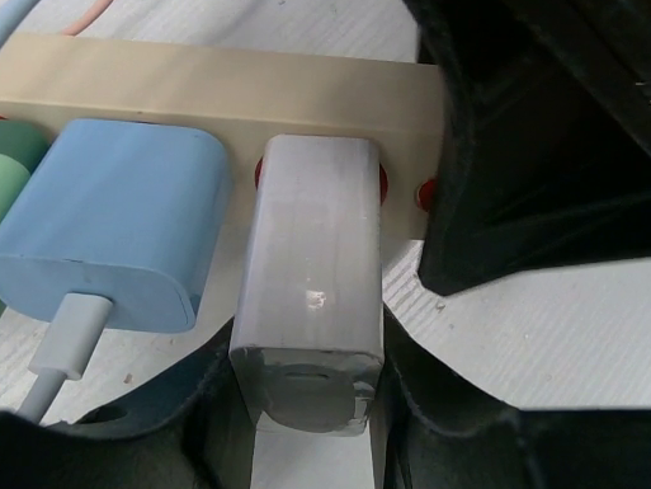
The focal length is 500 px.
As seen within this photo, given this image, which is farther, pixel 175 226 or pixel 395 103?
pixel 395 103

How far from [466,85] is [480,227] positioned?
0.050 meters

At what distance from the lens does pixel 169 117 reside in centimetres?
12.0

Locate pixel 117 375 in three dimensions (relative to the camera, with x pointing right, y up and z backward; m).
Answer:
(-0.075, -0.047, -0.183)

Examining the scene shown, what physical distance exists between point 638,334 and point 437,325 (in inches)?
3.76

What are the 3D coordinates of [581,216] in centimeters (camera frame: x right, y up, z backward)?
(6.0, 0.7, -11.3)

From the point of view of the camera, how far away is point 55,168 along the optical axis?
0.108m

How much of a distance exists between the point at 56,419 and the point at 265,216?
0.129 metres

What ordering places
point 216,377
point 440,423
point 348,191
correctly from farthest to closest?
1. point 348,191
2. point 216,377
3. point 440,423

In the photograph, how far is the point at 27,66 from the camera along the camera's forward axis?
121 mm

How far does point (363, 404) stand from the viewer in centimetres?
11.1

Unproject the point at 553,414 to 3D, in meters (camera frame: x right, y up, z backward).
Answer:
(0.016, -0.012, -0.034)

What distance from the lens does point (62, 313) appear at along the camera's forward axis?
9.8 centimetres

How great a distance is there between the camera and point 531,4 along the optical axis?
0.062 metres

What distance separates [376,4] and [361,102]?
10.6 centimetres

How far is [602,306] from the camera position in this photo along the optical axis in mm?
213

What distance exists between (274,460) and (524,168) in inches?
5.67

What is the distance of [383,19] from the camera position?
0.206 meters

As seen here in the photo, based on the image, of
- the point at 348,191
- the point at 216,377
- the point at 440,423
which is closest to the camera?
the point at 440,423

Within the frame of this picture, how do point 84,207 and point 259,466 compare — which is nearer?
point 84,207

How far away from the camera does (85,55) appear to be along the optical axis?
0.124 metres

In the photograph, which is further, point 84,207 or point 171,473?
point 84,207

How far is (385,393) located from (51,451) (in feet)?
0.210
